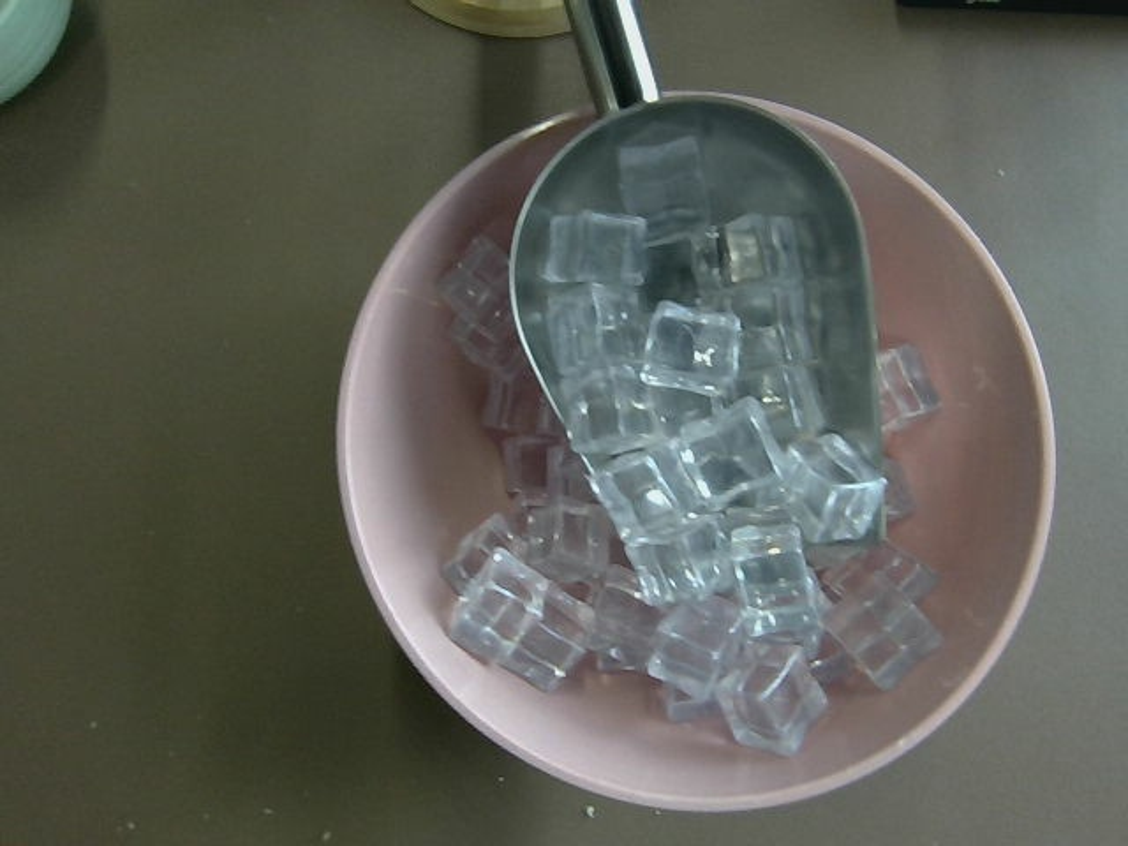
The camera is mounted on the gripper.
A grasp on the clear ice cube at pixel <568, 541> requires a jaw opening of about 0.027 m.
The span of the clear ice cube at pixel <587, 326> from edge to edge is 0.029 m.
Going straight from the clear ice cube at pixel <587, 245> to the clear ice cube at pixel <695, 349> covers 0.044 m.
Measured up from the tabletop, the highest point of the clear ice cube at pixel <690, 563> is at 0.088 m.
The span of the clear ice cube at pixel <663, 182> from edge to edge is 0.026 m.
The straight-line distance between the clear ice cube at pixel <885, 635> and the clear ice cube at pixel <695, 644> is 0.057 m.
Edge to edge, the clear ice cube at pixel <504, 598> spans 0.023 m.
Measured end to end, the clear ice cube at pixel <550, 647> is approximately 0.029 m.
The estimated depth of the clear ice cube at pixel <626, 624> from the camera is 0.253 m.
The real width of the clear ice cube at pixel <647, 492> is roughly 0.026 m.
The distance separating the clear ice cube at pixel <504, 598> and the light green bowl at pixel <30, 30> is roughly 0.278 m.
